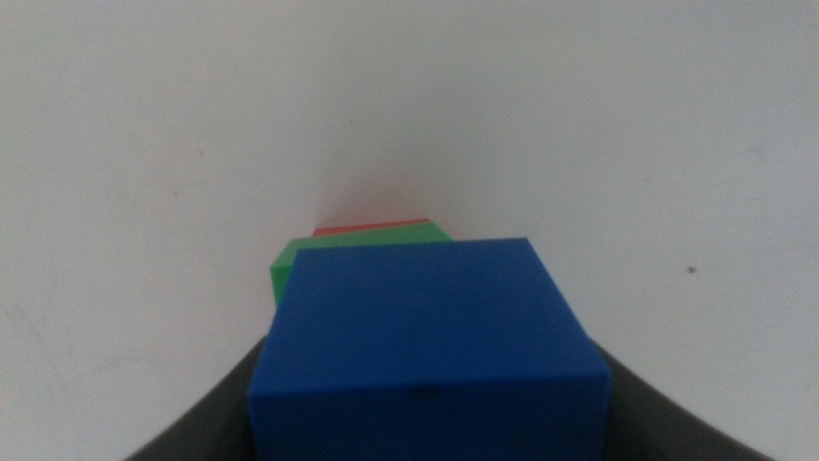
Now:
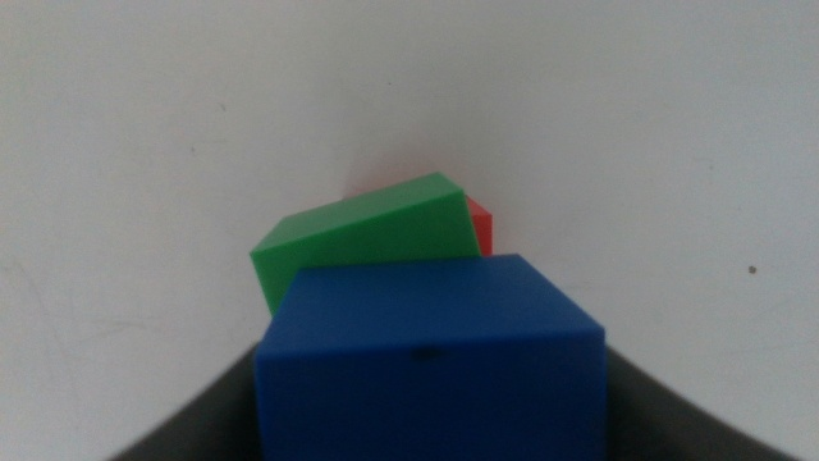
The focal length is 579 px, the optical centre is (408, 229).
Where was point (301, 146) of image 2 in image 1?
[274, 184]
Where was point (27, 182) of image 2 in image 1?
[24, 233]
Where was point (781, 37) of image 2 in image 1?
[698, 61]
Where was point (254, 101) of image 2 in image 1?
[228, 147]
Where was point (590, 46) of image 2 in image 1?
[527, 80]
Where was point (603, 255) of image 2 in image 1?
[555, 265]
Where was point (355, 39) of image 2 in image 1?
[316, 86]
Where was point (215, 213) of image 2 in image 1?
[199, 249]
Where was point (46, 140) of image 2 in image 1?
[40, 193]
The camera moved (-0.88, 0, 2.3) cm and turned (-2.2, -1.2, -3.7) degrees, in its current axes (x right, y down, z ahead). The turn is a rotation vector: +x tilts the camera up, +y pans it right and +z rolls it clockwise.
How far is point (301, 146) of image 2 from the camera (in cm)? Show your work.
In image 1: (274, 184)
Lens distortion: small
Corrected for the turn = (274, 184) rotated by (2.2, 1.2, 3.7) degrees = (290, 154)
Disparity in x = 290 − 301 = -11 px
Pixels from centre = 290 − 408 = -118 px
Depth = (focal length × move right − pixels from centre × move ahead) ÷ disparity = (579 × (-0.88) − (-118) × 2.3) ÷ (-11) = (-509.52 − (-271.4)) ÷ (-11) = -238.12 ÷ (-11) = 21.6 cm
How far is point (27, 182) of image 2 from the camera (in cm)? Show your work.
In image 1: (24, 233)
Lens distortion: small
Corrected for the turn = (24, 233) rotated by (2.2, 1.2, 3.7) degrees = (42, 187)
Disparity in x = 42 − 27 = 15 px
Pixels from centre = 42 − 408 = -366 px
Depth = (focal length × move right − pixels from centre × move ahead) ÷ disparity = (579 × (-0.88) − (-366) × 2.3) ÷ 15 = (-509.52 − (-841.8)) ÷ 15 = 332.28 ÷ 15 = 22.2 cm
